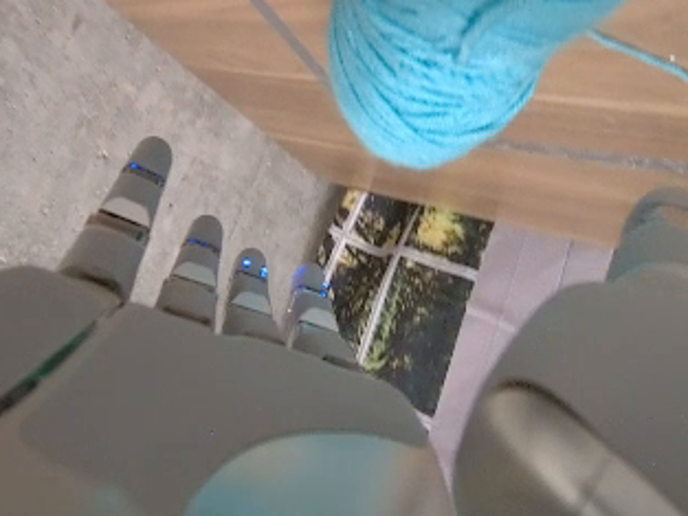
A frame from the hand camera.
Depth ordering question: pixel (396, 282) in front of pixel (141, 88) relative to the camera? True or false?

False.

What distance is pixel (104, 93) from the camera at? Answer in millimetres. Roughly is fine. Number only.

522

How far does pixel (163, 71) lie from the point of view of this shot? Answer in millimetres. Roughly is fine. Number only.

573

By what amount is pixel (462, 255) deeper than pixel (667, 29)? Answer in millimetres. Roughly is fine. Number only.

462

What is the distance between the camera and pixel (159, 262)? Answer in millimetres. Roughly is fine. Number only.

641

